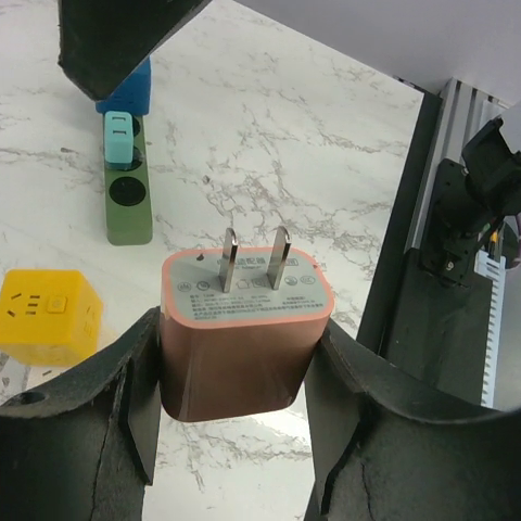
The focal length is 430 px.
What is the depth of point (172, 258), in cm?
10.7
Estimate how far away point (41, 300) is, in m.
0.31
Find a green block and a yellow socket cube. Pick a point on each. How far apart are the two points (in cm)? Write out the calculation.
Green block: at (128, 201), depth ~ 43.7 cm
Yellow socket cube: at (46, 320), depth ~ 30.3 cm
Difference across the image ~ 10.7 cm
Depth difference = 43.7 - 30.3 = 13.4 cm
Total distance = sqrt(difference across the image**2 + depth difference**2) = sqrt(10.7**2 + 13.4**2) = 17.1 cm
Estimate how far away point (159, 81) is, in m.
0.56
